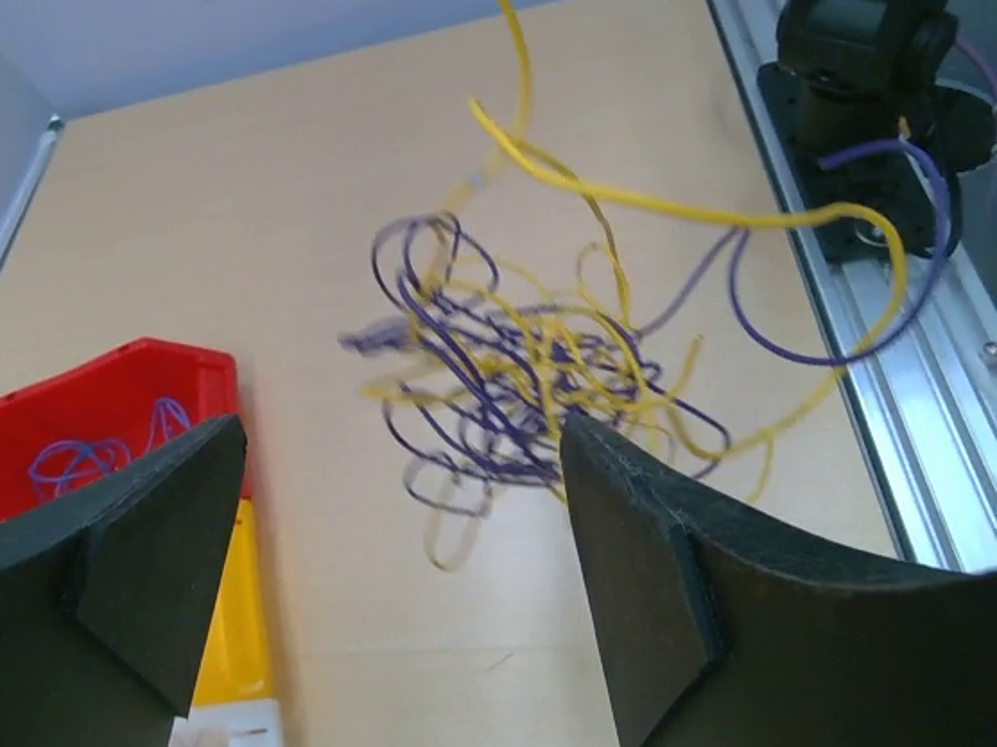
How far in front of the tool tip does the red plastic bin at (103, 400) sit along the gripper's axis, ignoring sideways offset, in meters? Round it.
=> Roughly 0.21m ahead of the tips.
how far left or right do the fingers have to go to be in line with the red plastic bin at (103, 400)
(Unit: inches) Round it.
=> Roughly 9in to the left.
